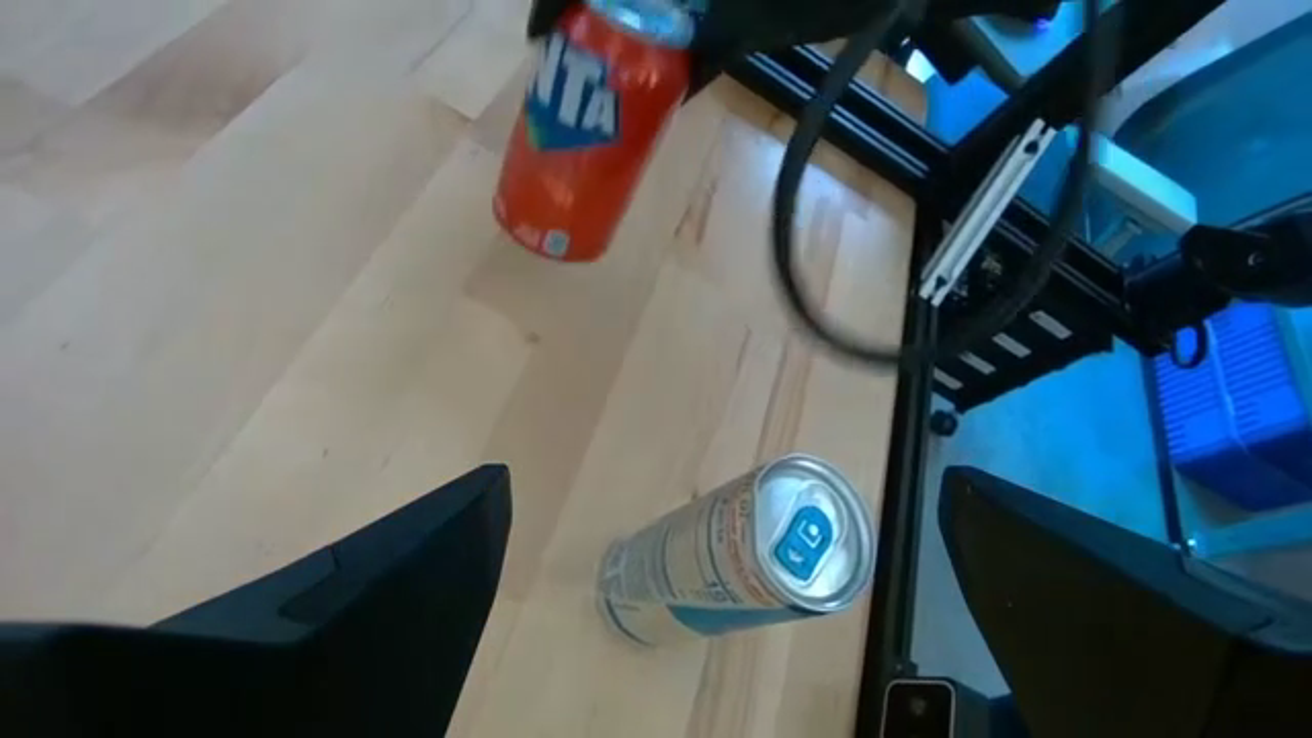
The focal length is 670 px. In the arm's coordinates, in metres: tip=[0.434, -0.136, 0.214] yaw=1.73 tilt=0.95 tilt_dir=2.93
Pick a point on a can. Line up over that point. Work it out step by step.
Can: pixel (753, 560)
Where the gripper would land: (452, 648)
Offset right in the picture ≈ 0.064 m
Offset up in the picture ≈ 0.015 m
Picture right, in the arm's axes = (cos(yaw), sin(yaw)) = (cos(1.73), sin(1.73)) = (-0.159, 0.987)
Picture up, in the arm's axes = (-sin(yaw), cos(yaw)) = (-0.987, -0.159)
Move = offset right × picture right + offset up × picture up = 0.064 × (-0.159, 0.987) + 0.015 × (-0.987, -0.159) = (-0.025, 0.061) m
Goal = tip + move = (0.434, -0.136) + (-0.025, 0.061) = (0.409, -0.075) m
Distance to move = √((-0.025)² + 0.061²) = 0.066 m
Lined up already (within 0.02 m)? 0.066 ≥ 0.02, so no
